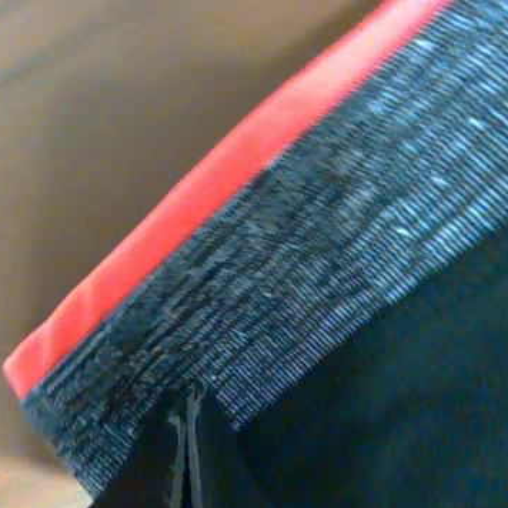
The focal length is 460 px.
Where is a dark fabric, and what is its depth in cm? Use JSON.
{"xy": [500, 94], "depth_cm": 8.9}
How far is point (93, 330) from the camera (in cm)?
9.7
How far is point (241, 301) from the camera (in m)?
0.096
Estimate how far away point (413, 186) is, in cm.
9.2
